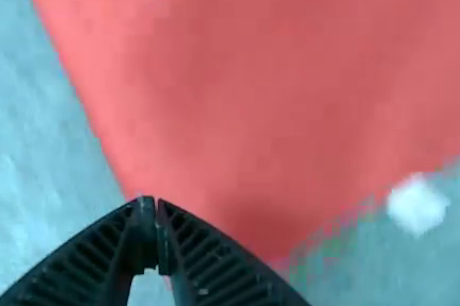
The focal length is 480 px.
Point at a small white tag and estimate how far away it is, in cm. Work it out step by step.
Location: (415, 206)
Edge pixels: (396, 186), (436, 225)
Apparent size = √((436 − 396)² + (225 − 186)²) = 56 px
Actual size ≈ 2.5 cm
Depth = focal length × actual size ÷ apparent size = 480 × 2.5 ÷ 56 = 21.4 cm
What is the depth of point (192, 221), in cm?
11.6
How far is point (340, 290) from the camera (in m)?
0.21
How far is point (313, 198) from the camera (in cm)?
20.8
